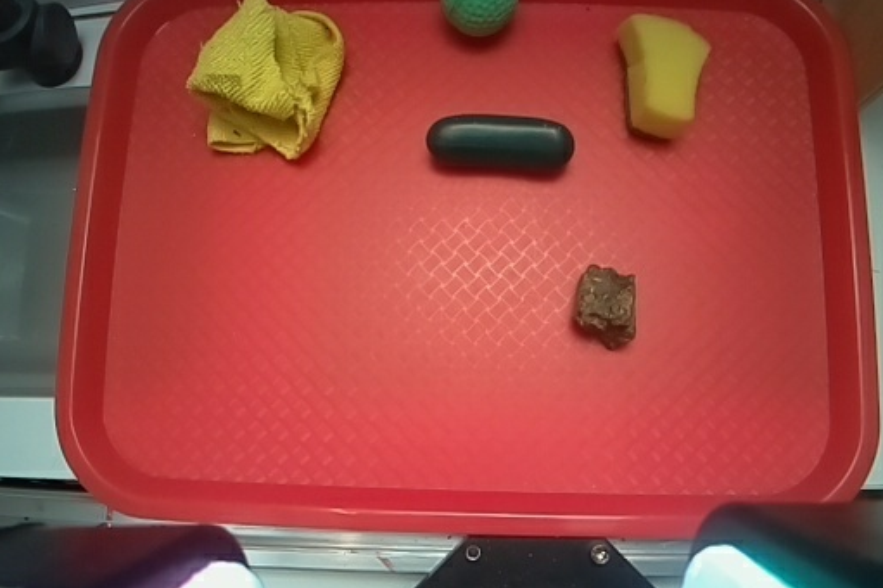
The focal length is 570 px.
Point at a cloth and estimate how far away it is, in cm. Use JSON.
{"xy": [270, 76], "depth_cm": 27.1}
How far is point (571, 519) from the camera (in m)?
0.27
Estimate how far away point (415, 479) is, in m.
0.29
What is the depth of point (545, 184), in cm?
29.9
